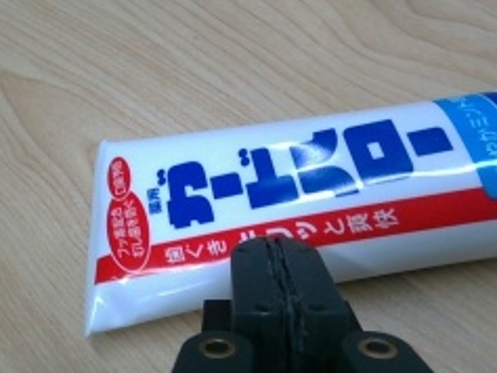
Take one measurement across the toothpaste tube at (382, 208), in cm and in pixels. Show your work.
True size ~ 3.9 cm
Edges: (369, 112), (391, 272)
Size in pixels = sqrt((391 - 369)**2 + (272 - 112)**2) = 162 px
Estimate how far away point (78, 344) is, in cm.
12.6
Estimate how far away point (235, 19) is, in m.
0.175
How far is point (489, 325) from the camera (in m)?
0.116
